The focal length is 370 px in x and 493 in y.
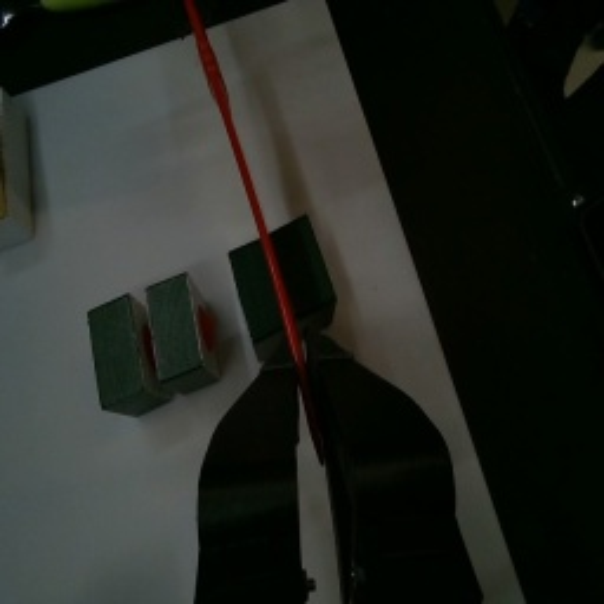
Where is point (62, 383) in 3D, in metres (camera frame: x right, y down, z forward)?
(-0.139, 0.034, 0.212)

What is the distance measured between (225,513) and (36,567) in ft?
0.641

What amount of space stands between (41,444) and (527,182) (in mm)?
315

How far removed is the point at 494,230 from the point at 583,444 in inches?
4.15

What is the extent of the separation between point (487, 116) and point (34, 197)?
296 mm

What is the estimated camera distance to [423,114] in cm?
24.5

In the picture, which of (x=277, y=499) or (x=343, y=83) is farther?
(x=343, y=83)

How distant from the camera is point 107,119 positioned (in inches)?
9.51

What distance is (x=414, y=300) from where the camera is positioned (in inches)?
8.68

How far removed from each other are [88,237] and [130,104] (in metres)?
0.072

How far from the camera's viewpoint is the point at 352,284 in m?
0.222

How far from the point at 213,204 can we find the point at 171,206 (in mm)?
27

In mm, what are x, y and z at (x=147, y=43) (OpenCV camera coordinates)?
(-105, -133, 248)

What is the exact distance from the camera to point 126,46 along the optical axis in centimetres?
24.8

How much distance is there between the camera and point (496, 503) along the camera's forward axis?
0.203m

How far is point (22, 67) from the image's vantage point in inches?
9.61

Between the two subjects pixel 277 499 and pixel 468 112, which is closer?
pixel 277 499

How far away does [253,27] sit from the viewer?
0.828 ft

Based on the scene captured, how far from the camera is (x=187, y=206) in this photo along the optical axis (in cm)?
23.2

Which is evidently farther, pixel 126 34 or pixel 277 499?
pixel 126 34

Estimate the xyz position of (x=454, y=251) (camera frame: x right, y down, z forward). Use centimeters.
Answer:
(9.4, -2.5, 22.8)
